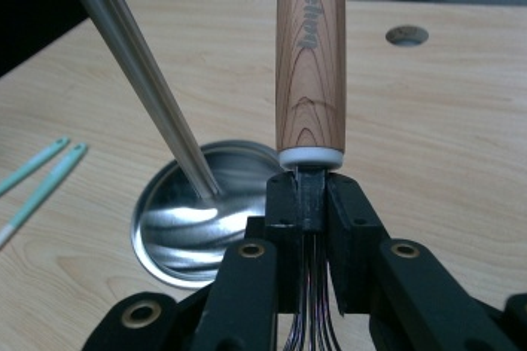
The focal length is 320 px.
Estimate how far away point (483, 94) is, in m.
0.306
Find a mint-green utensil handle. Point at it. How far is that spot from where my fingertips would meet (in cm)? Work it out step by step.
Where the fingertips would meet: pixel (307, 197), depth: about 11.2 cm
Mint-green utensil handle: pixel (60, 171), depth: about 32.4 cm
Ahead = object depth - fingertip depth = 32.4 - 11.2 = 21.2 cm
Right of the fingertips: about -23.3 cm
Down from the fingertips: about -1.3 cm
Total distance = sqrt(ahead^2 + right^2 + down^2) = sqrt(21.2^2 + (-23.3)^2 + (-1.3)^2) = 31.5 cm
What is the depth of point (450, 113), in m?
0.298
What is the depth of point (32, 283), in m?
0.255
